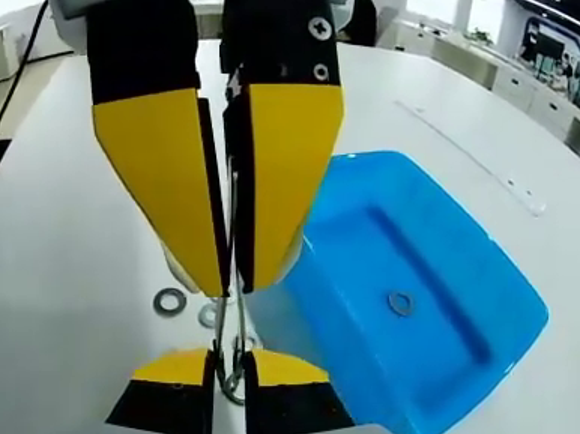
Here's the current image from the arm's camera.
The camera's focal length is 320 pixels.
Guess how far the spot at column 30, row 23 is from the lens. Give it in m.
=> approx. 2.480 meters
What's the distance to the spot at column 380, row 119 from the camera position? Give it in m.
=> approx. 0.417 meters
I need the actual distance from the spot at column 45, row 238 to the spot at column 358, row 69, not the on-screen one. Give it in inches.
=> approx. 25.4 inches
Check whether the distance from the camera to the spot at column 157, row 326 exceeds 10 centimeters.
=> yes
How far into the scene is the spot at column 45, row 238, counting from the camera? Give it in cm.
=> approx. 17.9 centimeters
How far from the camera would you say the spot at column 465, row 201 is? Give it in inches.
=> approx. 11.7 inches
